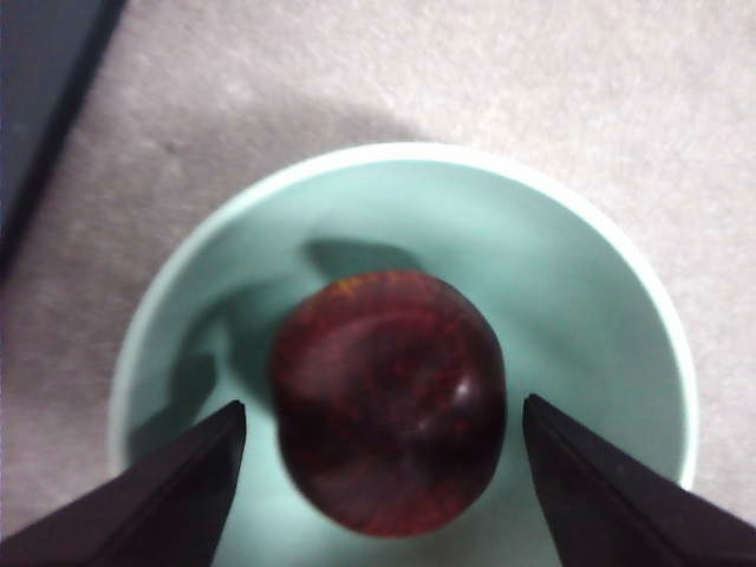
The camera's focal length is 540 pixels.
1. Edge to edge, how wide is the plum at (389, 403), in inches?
2
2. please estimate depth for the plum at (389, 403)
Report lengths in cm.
11
